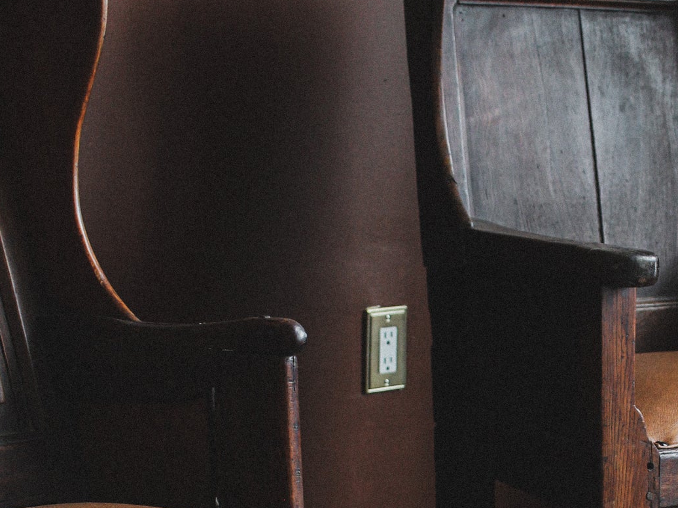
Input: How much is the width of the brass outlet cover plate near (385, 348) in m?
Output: 0.07
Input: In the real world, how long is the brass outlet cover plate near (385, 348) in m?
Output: 0.13
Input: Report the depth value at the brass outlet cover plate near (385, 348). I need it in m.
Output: 3.11
